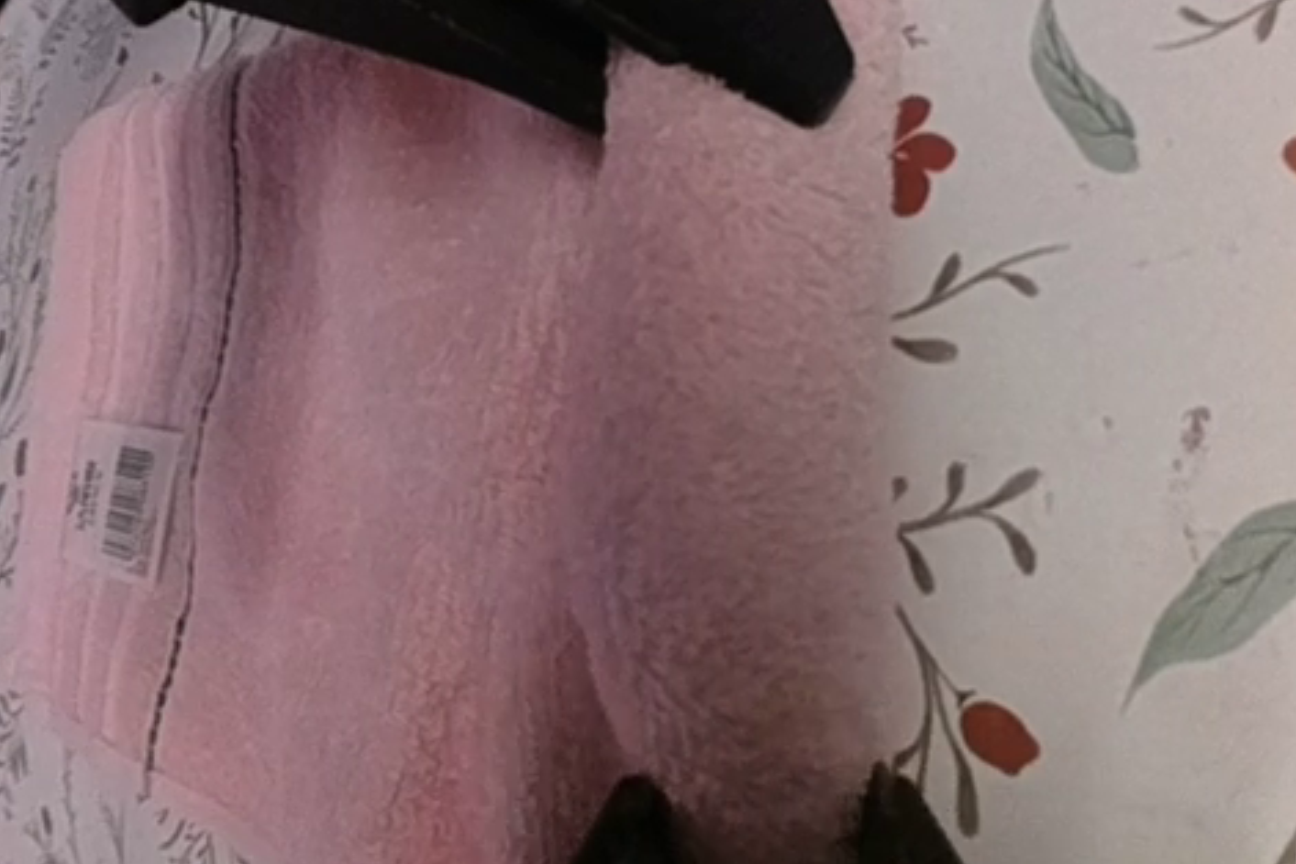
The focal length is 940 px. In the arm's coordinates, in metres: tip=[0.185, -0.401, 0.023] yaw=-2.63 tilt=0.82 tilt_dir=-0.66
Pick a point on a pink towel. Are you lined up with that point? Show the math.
Pink towel: at (504, 397)
Where the gripper would land if lowered vertically: (766, 810)
Offset right in the picture: about -0.040 m
Offset up in the picture: about 0.051 m
Picture right, in the arm's axes = (cos(yaw), sin(yaw)) = (cos(-2.63), sin(-2.63)) = (-0.872, -0.490)
Picture up, in the arm's axes = (-sin(yaw), cos(yaw)) = (0.490, -0.872)
Move = offset right * picture right + offset up * picture up = -0.040 * (-0.872, -0.490) + 0.051 * (0.490, -0.872) = (0.060, -0.025) m
Goal = tip + move = (0.185, -0.401) + (0.060, -0.025) = (0.245, -0.426) m
Length of the move = sqrt(0.060^2 + (-0.025)^2) = 0.065 m
Lined up (within 0.02 m)? 0.065 >= 0.02, so no
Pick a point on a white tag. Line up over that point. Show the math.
White tag: at (125, 466)
Where the gripper would land if lowered vertically: (766, 810)
Offset right in the picture: about -0.150 m
Offset up in the picture: about 0.044 m
Picture right, in the arm's axes = (cos(yaw), sin(yaw)) = (cos(-2.63), sin(-2.63)) = (-0.872, -0.490)
Picture up, in the arm's axes = (-sin(yaw), cos(yaw)) = (0.490, -0.872)
Move = offset right * picture right + offset up * picture up = -0.150 * (-0.872, -0.490) + 0.044 * (0.490, -0.872) = (0.152, 0.035) m
Goal = tip + move = (0.185, -0.401) + (0.152, 0.035) = (0.337, -0.366) m
Length of the move = sqrt(0.152^2 + 0.035^2) = 0.156 m
Lined up before moving (within 0.02 m)? 0.156 >= 0.02, so no
